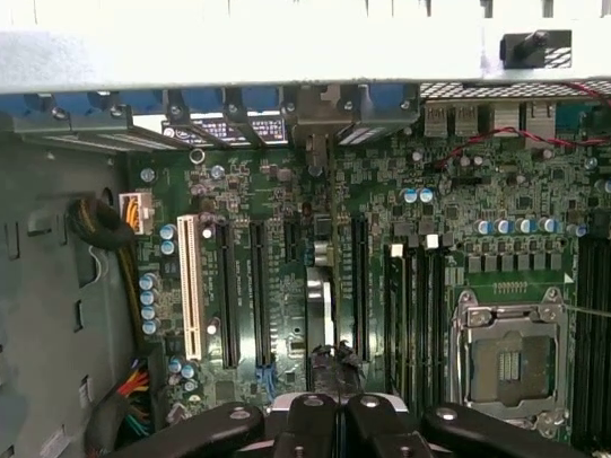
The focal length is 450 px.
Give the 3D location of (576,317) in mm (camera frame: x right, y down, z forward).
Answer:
(174, 57, 280)

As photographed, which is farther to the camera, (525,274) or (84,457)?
(525,274)

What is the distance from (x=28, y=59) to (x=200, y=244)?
163 millimetres

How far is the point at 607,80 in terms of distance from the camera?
0.392ft

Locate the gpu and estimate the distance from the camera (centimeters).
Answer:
(320, 311), 21.1 centimeters

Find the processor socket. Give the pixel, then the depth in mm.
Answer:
(511,349), 280 mm

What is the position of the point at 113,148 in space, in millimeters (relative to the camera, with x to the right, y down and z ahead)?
(-98, -41, 228)

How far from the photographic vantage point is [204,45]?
116 mm

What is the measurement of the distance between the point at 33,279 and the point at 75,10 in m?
0.179

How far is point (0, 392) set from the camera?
15.9 cm

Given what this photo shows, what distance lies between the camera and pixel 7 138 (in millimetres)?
166

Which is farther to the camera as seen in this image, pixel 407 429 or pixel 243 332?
pixel 243 332

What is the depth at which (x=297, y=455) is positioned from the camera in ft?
0.272

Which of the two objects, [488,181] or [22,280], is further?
[488,181]

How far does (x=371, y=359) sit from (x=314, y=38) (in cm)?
21.4

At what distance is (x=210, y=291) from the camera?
274mm

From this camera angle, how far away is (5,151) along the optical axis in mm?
164

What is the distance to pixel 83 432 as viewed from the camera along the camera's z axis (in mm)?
213

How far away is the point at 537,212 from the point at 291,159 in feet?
0.512
